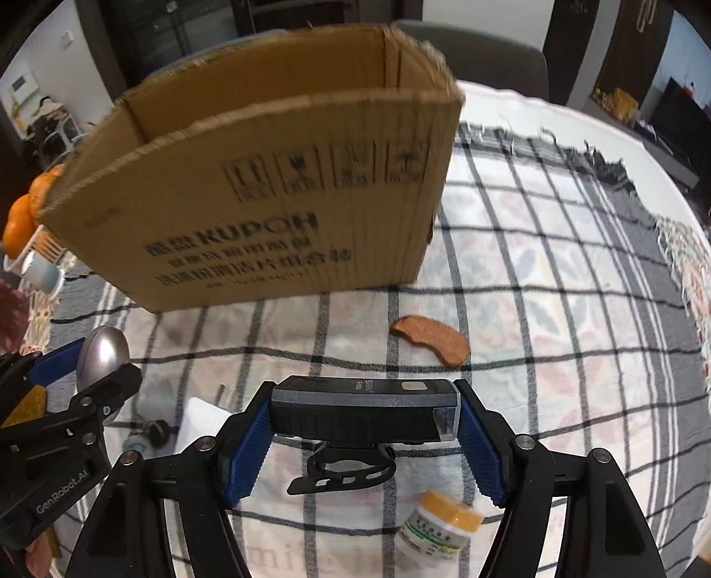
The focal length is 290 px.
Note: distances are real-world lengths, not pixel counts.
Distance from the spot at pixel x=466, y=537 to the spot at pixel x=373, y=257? 6.8 inches
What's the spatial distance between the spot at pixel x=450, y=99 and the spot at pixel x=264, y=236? 4.2 inches
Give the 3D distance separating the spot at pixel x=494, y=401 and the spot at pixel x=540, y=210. 8.1 inches
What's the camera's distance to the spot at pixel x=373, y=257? 6.8 inches
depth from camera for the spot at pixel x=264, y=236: 5.6 inches
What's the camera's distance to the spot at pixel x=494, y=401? 6.7 inches
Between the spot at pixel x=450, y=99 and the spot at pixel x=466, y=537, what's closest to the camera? The spot at pixel x=450, y=99
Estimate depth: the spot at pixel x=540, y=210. 9.9 inches
